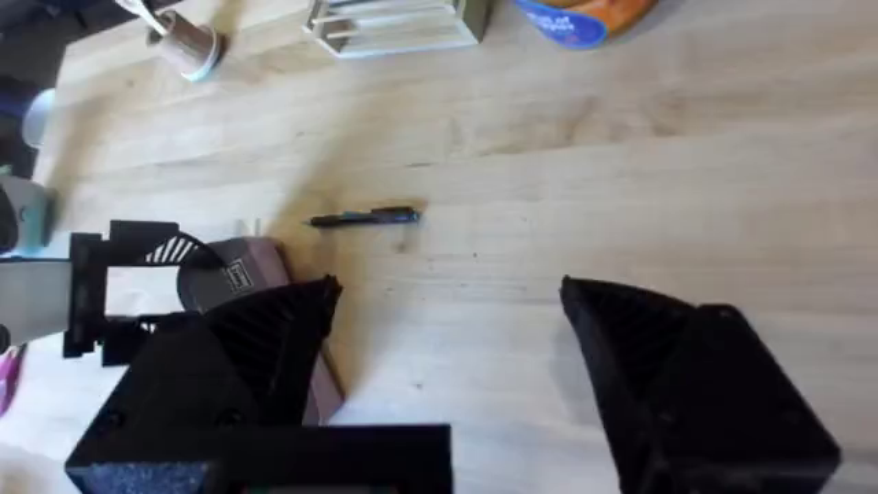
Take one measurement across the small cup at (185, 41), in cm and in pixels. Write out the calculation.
Physical size ≈ 6.1 cm
Edge pixels: (171, 63), (197, 26)
Size in pixels = √((197 - 171)² + (63 - 26)²) = 45 px
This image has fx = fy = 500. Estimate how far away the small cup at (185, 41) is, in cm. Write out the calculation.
Distance = focal length × physical size / size in pixels = 500 × 6.1 / 45 = 67.8 cm
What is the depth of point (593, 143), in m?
0.422
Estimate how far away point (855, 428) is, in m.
0.308
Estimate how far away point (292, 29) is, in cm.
63.6
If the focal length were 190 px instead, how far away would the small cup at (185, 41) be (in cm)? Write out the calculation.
Distance = focal length × physical size / size in pixels = 190 × 6.1 / 45 = 25.8 cm
